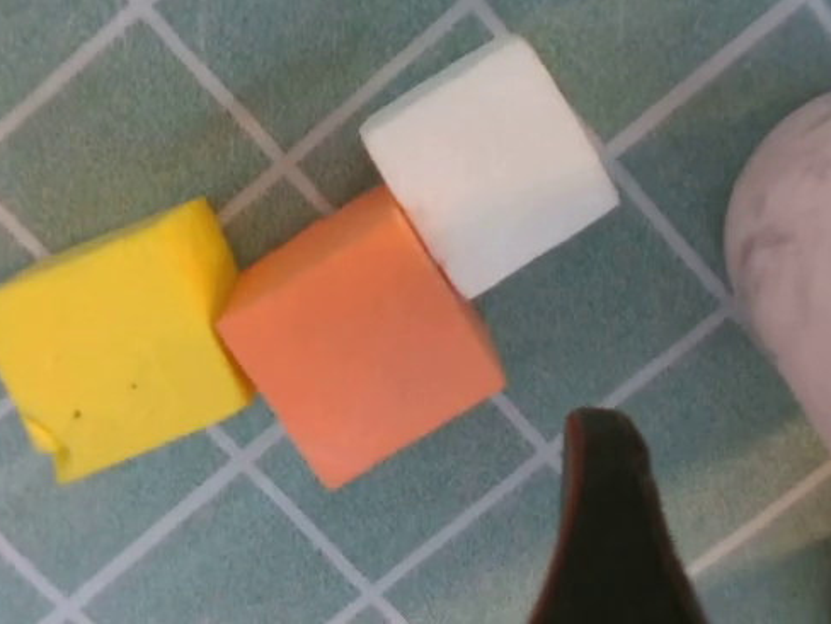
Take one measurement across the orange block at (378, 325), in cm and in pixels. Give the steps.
Actual size: about 3.5 cm
Edges: (267, 400), (446, 281)
Apparent size = sqrt((446 - 267)^2 + (400 - 281)^2) = 215 px
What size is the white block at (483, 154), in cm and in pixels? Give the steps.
Actual size: about 3.5 cm
Edges: (434, 77), (545, 251)
Apparent size = sqrt((545 - 434)^2 + (251 - 77)^2) = 206 px
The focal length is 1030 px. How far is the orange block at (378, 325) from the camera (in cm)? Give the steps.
Depth = focal length * actual size / apparent size = 1030 * 3.5 / 215 = 16.8 cm
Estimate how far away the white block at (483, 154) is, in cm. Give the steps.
Depth = focal length * actual size / apparent size = 1030 * 3.5 / 206 = 17.5 cm
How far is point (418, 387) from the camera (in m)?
0.170
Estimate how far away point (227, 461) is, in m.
0.210
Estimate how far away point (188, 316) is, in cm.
16.8
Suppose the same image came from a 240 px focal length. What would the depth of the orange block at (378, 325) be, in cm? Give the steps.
Depth = focal length * actual size / apparent size = 240 * 3.5 / 215 = 3.9 cm
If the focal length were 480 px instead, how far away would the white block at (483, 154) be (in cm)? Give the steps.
Depth = focal length * actual size / apparent size = 480 * 3.5 / 206 = 8.2 cm
